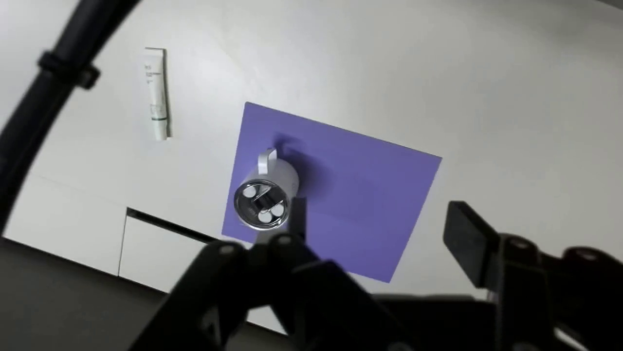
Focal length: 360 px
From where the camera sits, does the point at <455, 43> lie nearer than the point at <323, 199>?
yep
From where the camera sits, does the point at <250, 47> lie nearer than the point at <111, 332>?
yep
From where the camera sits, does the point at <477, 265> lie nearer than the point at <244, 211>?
yep
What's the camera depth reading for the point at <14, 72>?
588 mm
